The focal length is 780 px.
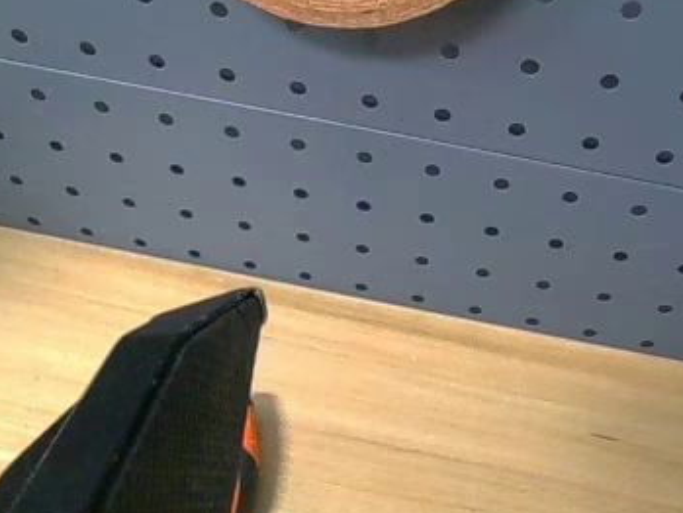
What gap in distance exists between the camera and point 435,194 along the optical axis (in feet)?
0.90

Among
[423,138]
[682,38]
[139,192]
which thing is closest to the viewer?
[682,38]

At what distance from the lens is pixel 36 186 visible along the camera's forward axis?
0.33 m

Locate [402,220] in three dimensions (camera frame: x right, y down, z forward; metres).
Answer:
(0.023, -0.013, 0.288)

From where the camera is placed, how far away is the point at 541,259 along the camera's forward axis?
0.28 metres

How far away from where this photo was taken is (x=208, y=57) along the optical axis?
0.25m

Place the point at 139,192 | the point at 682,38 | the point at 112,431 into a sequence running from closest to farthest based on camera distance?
1. the point at 112,431
2. the point at 682,38
3. the point at 139,192

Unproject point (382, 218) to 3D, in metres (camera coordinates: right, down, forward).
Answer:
(0.016, -0.014, 0.289)

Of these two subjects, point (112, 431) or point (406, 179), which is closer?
point (112, 431)

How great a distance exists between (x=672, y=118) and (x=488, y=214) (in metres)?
0.07

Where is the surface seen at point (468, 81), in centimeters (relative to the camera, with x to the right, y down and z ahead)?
(4.0, -5.4, 23.5)

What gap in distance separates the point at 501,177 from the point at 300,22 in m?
0.08

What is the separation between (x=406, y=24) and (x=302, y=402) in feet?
0.49

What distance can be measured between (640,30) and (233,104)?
0.13 meters

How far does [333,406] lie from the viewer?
0.979 ft

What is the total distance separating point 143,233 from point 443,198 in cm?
13.1

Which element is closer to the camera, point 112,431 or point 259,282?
point 112,431

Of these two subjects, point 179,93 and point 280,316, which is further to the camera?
point 280,316

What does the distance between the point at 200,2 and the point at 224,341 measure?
17.3cm

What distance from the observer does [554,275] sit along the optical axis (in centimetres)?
29.0

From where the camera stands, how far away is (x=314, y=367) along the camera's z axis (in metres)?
0.31

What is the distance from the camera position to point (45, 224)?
344 millimetres

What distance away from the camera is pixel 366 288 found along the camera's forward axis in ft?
1.06
